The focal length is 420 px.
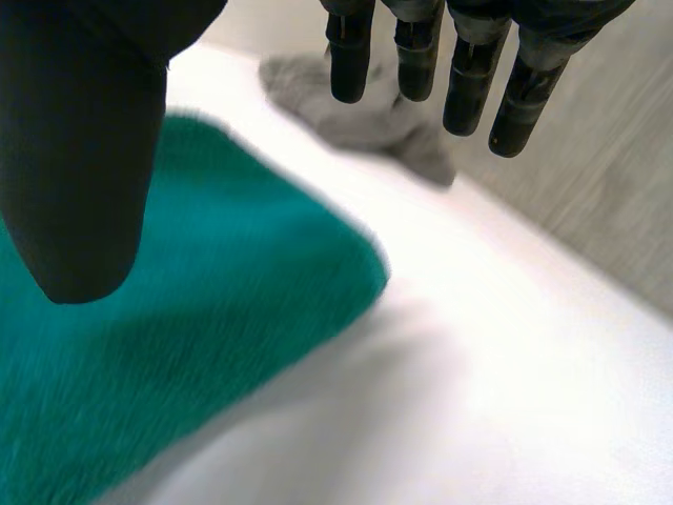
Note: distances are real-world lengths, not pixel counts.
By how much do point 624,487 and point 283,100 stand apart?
1.617ft

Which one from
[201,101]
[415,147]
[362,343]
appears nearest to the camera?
[362,343]

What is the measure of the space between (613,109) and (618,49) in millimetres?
73

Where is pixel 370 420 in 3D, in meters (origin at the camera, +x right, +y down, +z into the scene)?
(0.017, 0.079, 0.191)

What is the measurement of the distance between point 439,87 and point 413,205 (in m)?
0.35

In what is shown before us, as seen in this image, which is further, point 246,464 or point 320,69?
point 320,69

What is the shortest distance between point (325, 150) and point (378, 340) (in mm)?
280

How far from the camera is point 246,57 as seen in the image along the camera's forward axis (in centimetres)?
71.0

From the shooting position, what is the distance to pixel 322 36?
83.1 centimetres

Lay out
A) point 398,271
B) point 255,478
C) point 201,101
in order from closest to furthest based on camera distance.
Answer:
1. point 255,478
2. point 398,271
3. point 201,101

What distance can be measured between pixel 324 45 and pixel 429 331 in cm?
75.3

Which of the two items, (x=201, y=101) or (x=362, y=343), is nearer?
(x=362, y=343)

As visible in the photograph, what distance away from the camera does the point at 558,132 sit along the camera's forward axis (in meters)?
0.57

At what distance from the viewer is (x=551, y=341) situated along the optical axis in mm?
317

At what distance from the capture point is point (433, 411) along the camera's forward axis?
20.9 centimetres

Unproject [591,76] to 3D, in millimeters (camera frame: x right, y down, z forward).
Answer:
(339, -227, 538)

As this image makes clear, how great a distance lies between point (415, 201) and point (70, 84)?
0.41 metres

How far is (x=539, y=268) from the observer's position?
438mm

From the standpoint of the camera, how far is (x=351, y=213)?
0.36 meters

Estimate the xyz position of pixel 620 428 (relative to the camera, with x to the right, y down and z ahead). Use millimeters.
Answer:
(182, 114, 259)

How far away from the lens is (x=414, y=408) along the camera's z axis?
0.678ft

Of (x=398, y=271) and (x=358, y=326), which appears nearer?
(x=358, y=326)

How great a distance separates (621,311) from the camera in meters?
0.44
